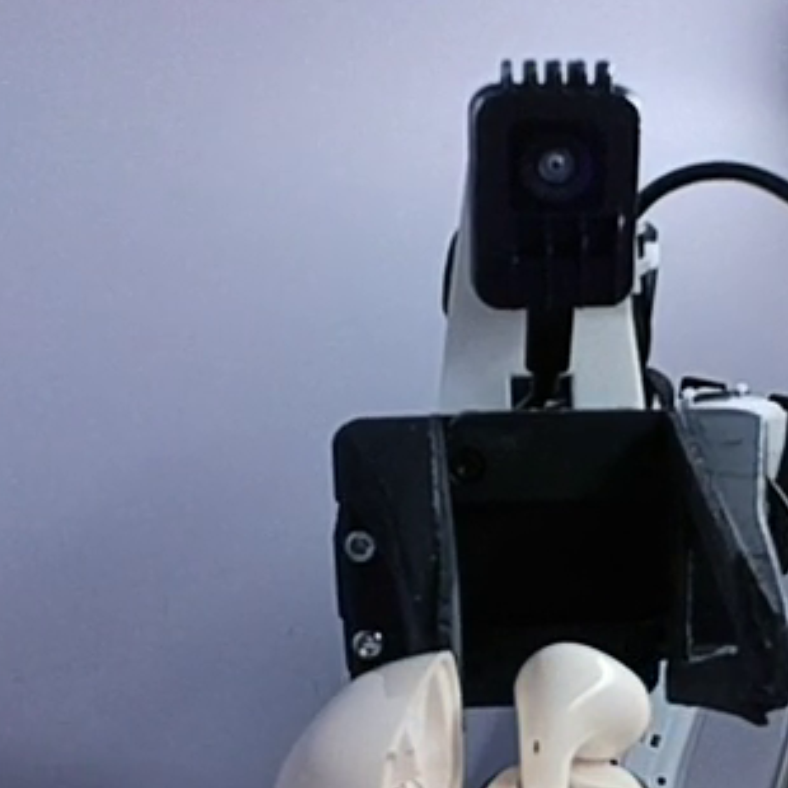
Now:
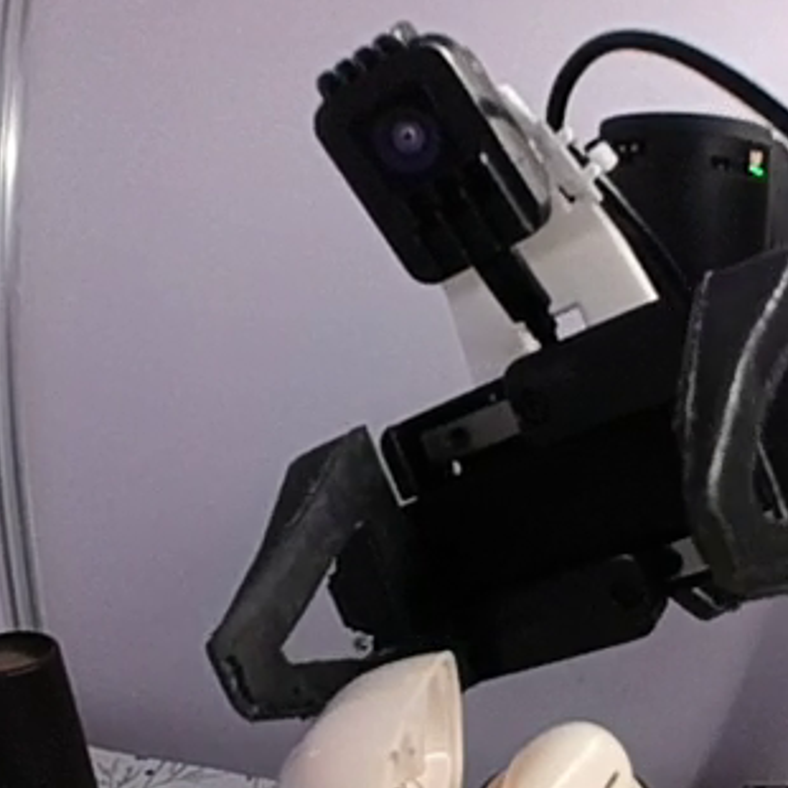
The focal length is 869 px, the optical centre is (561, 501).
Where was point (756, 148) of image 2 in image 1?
moved
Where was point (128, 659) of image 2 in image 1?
out of view
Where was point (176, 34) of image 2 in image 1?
out of view
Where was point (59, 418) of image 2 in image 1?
out of view
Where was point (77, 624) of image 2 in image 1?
out of view
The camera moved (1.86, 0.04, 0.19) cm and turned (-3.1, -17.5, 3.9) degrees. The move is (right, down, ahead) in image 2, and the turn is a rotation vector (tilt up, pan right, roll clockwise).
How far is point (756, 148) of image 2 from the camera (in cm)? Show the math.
Match in image 1: it moved, so can't triangulate
Depth by eye ≈ 24.2 cm
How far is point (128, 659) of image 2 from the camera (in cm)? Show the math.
Match in image 1: out of view, so can't triangulate
Depth by eye ≈ 79.0 cm
